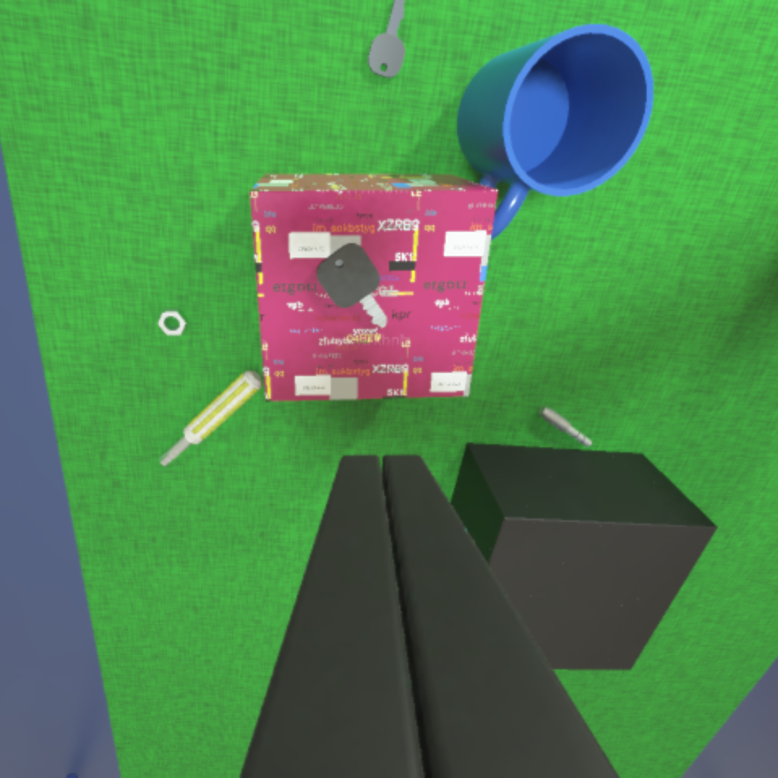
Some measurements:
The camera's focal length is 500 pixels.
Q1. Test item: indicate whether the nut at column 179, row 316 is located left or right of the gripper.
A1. left

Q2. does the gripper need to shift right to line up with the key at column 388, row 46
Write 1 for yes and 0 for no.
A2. 1

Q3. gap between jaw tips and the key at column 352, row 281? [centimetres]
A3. 15.5

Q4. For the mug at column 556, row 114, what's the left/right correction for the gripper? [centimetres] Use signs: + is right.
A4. 12.3

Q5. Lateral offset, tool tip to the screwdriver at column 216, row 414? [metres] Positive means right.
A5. -0.096

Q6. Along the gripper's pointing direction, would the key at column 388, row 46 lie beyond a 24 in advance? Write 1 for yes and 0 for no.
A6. 0

